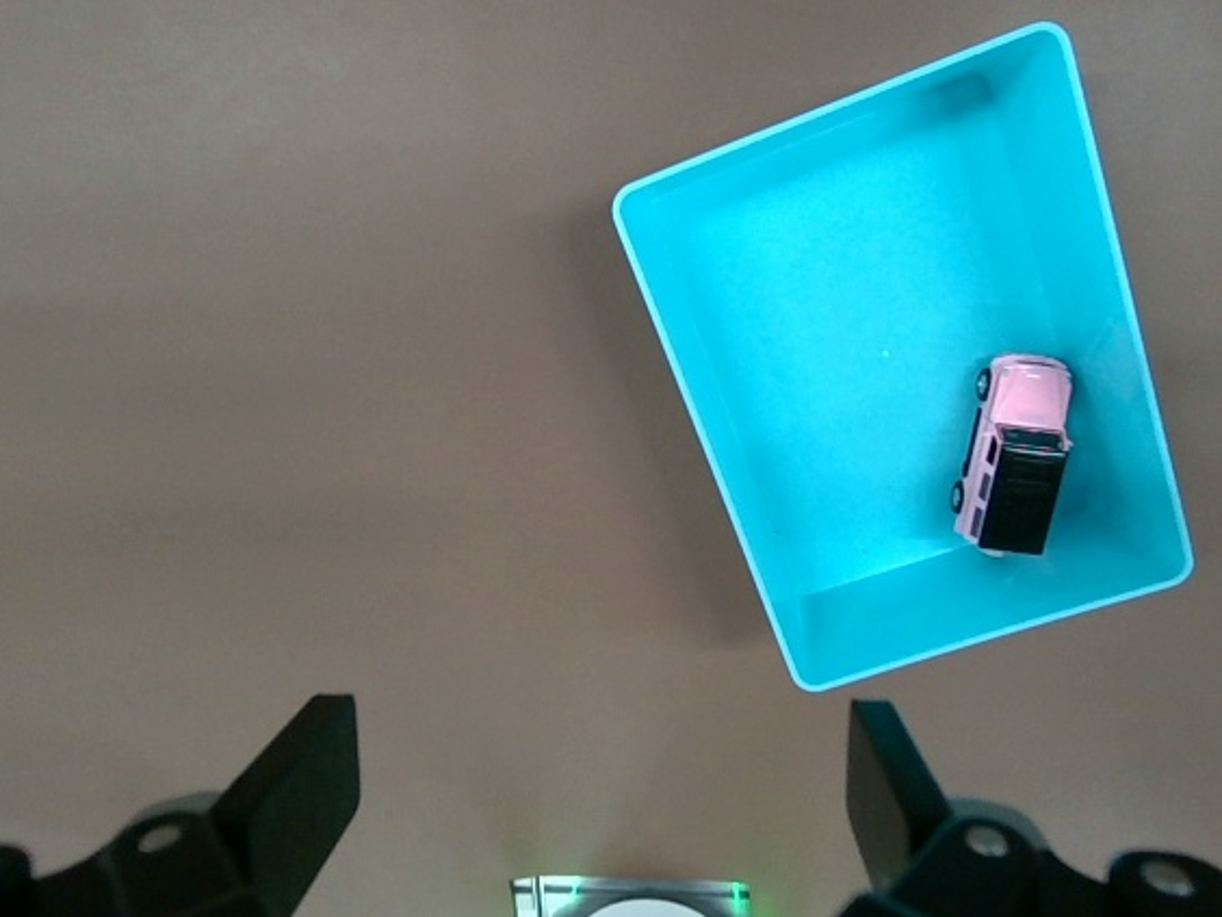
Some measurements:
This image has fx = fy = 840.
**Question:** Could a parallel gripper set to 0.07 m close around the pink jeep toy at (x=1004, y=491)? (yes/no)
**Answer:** yes

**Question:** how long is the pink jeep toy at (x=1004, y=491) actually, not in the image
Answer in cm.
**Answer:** Probably 12.7 cm.

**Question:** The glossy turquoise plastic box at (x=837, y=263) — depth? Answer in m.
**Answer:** Depth: 0.540 m.

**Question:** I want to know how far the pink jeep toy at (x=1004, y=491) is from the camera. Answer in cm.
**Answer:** Close to 51.8 cm.

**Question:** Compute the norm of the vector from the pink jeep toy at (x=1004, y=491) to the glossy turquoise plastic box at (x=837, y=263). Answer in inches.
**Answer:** Roughly 7.0 in.

